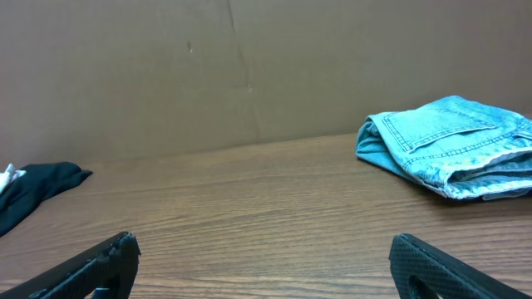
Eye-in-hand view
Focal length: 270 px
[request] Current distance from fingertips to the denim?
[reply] About 392mm.
